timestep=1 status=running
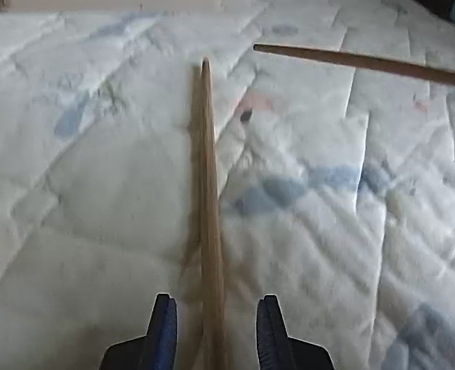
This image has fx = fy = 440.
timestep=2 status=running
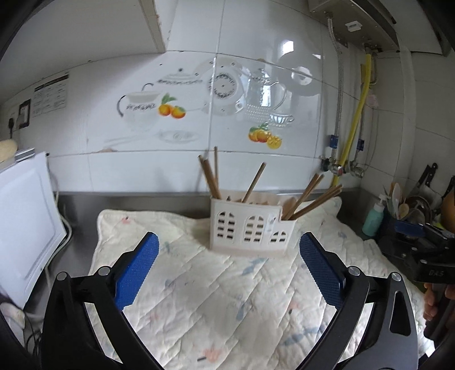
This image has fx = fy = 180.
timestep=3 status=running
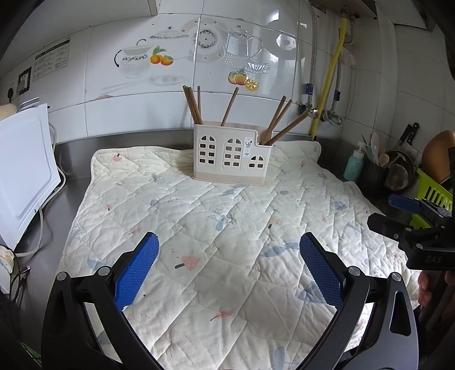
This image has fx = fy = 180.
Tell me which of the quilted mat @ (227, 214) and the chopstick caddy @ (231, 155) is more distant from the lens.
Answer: the chopstick caddy
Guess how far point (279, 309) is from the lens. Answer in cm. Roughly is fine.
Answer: 17 cm
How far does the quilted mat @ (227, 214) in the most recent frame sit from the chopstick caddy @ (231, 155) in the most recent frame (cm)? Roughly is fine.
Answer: 15 cm
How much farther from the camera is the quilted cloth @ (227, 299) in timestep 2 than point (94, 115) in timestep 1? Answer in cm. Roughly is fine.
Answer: 6 cm
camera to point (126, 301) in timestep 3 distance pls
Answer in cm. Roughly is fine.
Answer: 6 cm
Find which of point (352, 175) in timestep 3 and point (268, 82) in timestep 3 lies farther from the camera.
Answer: point (352, 175) in timestep 3
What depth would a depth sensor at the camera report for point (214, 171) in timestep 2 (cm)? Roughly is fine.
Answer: 44 cm
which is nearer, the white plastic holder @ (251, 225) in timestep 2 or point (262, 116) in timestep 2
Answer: the white plastic holder @ (251, 225) in timestep 2
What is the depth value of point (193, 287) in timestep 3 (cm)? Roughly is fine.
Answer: 20 cm
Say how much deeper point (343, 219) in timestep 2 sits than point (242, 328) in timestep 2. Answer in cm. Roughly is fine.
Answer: 37 cm
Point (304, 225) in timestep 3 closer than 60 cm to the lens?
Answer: yes
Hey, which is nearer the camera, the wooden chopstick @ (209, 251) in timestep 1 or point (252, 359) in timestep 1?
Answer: point (252, 359) in timestep 1
